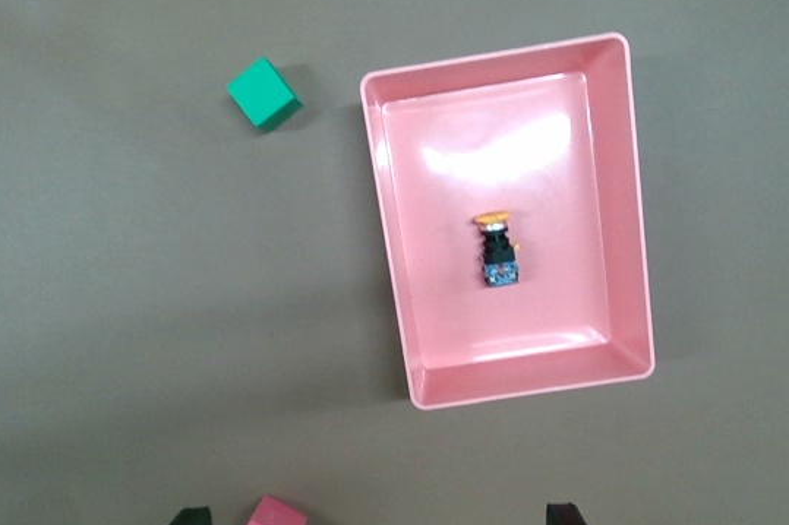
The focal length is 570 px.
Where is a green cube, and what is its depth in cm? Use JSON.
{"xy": [262, 94], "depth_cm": 55.7}
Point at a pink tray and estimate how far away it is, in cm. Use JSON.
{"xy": [523, 133], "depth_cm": 60.1}
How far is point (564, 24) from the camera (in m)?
0.581
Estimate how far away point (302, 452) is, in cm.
68.0
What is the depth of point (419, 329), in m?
0.648
